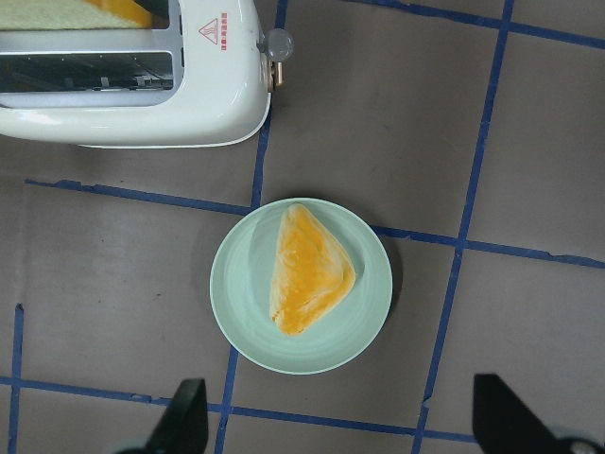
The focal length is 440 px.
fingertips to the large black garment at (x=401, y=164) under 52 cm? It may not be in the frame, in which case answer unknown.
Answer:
unknown
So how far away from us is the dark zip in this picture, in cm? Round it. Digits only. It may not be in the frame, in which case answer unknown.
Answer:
unknown
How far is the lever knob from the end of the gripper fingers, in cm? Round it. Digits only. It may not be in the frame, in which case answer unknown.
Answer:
26
